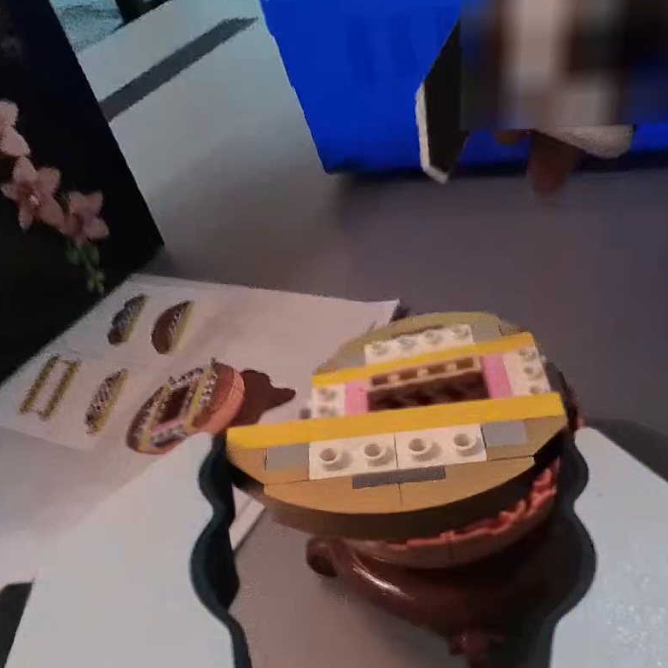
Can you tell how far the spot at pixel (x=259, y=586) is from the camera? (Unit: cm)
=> 22.3
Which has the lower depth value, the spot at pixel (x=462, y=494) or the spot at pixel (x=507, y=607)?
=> spot at pixel (x=462, y=494)
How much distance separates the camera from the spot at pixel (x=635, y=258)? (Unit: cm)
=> 31.8
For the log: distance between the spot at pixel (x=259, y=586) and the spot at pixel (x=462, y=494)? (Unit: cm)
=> 13.3
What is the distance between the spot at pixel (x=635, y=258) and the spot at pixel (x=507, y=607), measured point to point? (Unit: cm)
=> 20.3
